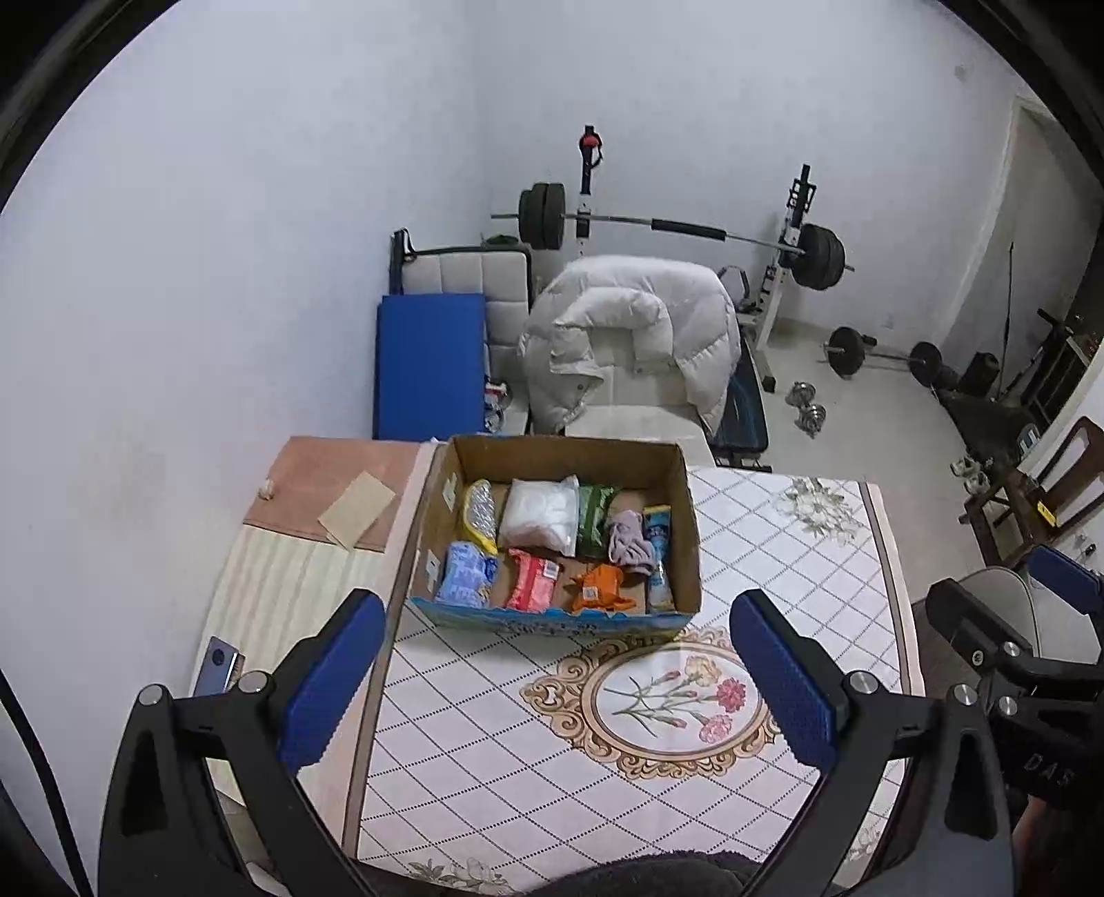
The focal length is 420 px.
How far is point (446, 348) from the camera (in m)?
1.06
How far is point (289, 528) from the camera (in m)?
0.62
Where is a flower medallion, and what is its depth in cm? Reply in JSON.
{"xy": [651, 696], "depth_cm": 47.1}
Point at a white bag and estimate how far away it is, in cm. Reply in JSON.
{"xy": [539, 513], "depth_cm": 56.0}
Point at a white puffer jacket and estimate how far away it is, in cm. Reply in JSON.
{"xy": [622, 306], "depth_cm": 96.2}
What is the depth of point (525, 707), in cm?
46.6
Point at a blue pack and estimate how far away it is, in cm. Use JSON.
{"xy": [463, 571], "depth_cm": 53.1}
